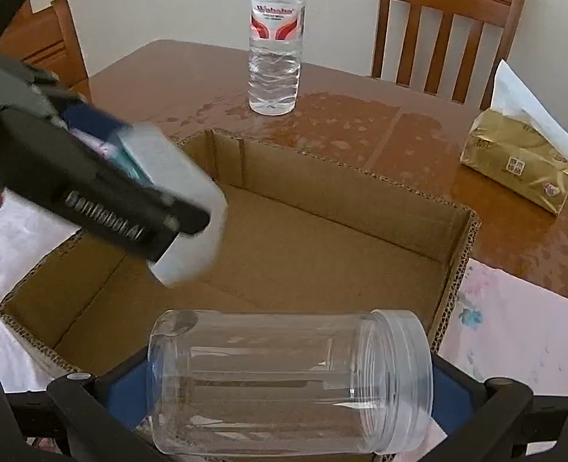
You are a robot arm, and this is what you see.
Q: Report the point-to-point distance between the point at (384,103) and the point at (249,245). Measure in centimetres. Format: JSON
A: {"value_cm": 32.0}
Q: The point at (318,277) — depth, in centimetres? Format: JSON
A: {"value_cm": 34.6}
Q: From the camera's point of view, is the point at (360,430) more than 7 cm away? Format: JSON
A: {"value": true}
